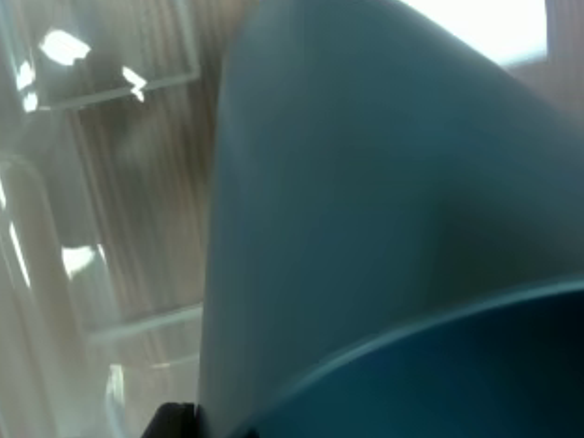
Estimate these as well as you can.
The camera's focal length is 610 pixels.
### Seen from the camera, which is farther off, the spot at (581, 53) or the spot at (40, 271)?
The spot at (581, 53)

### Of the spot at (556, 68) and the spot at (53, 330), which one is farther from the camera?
The spot at (556, 68)

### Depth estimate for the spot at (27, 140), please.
244 millimetres

